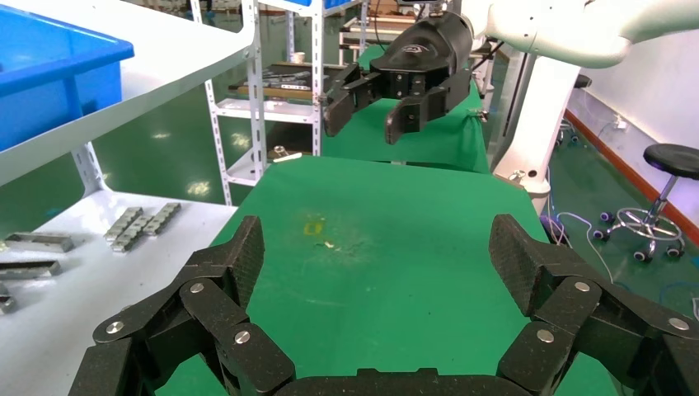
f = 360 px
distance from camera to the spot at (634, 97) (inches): 118.9
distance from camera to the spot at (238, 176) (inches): 72.1
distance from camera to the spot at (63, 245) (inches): 30.0
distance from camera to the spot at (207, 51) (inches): 23.9
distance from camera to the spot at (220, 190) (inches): 94.2
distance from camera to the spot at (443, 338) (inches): 19.2
